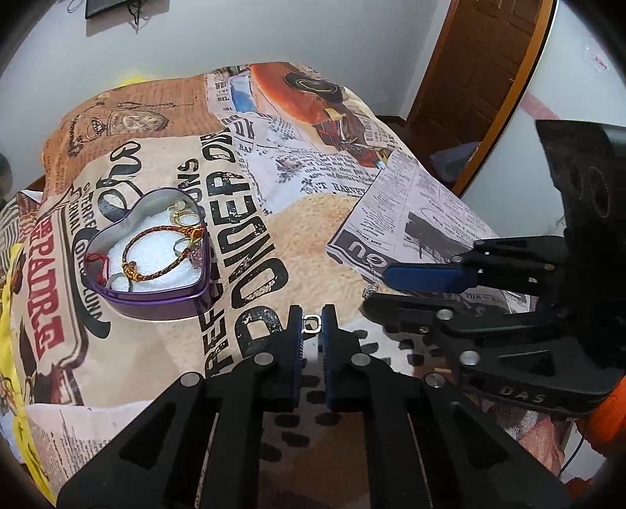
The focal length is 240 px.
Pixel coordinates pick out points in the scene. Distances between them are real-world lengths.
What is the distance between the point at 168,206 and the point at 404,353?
19.7 centimetres

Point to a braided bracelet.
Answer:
(160,251)

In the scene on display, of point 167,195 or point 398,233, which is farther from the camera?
point 398,233

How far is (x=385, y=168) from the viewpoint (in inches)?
12.45

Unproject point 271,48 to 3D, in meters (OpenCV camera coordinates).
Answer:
(-0.229, -1.108, 0.945)

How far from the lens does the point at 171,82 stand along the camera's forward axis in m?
0.41

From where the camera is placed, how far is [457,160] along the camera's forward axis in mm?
1297

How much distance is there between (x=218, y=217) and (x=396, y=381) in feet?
0.62

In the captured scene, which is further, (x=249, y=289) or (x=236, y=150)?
(x=236, y=150)

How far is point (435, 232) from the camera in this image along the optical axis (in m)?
0.25

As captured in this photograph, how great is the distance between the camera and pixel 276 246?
160 mm

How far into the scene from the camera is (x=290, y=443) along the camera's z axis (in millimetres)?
79

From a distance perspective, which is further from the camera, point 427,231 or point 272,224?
point 427,231

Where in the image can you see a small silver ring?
(312, 323)

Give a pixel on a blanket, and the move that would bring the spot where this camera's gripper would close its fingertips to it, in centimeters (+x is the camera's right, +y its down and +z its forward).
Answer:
[313, 243], offset (0.0, -4.1, 3.4)

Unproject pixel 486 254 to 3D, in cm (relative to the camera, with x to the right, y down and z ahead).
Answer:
(11.3, 0.1, 12.7)

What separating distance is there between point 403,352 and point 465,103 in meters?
1.98

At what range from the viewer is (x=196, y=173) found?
0.21 metres

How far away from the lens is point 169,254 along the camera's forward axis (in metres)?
0.14

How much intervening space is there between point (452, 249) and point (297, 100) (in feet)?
1.54
